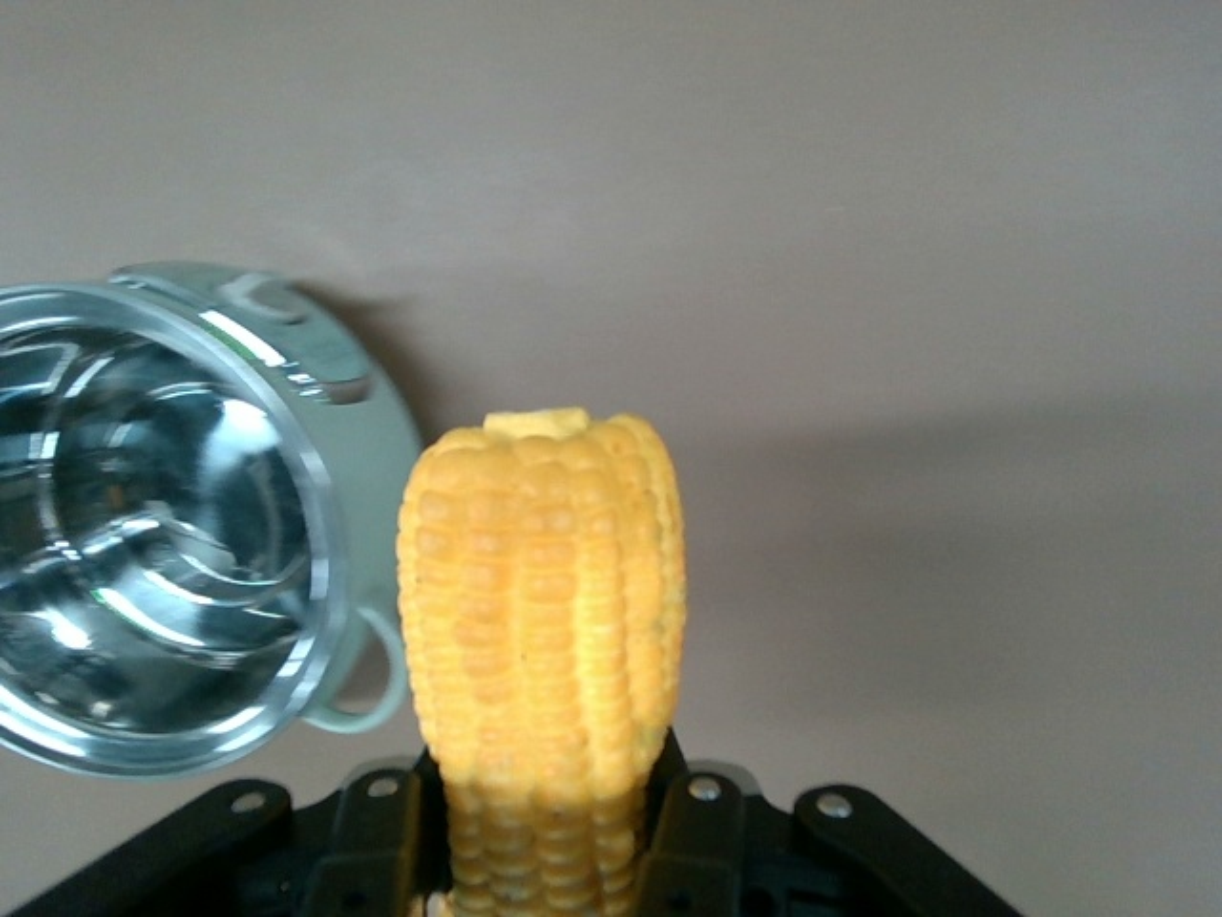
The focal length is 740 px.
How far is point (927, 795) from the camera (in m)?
0.479
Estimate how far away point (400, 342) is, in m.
0.441
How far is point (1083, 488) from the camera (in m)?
0.429
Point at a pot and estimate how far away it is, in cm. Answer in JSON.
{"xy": [165, 528], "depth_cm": 41.9}
